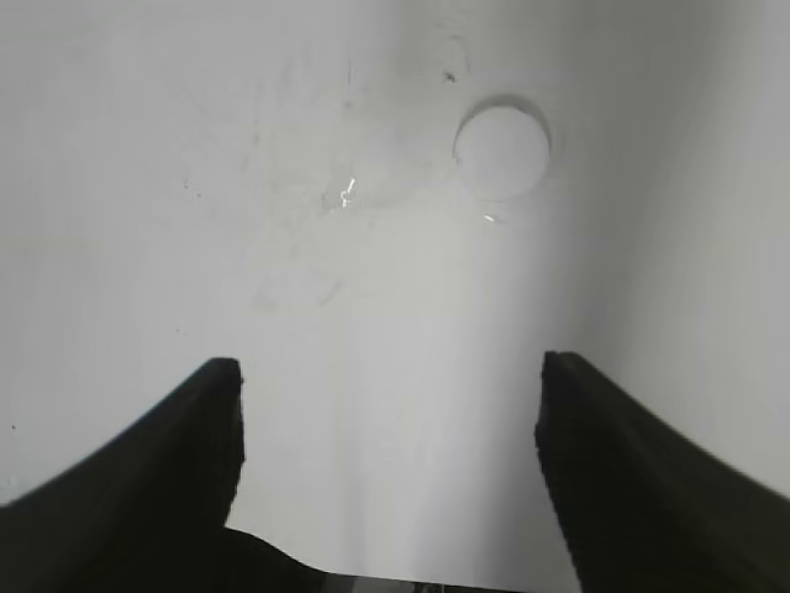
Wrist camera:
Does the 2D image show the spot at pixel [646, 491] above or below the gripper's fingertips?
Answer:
below
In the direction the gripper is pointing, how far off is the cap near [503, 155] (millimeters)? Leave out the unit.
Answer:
148
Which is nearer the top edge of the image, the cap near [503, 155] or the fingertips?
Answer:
the cap near [503, 155]
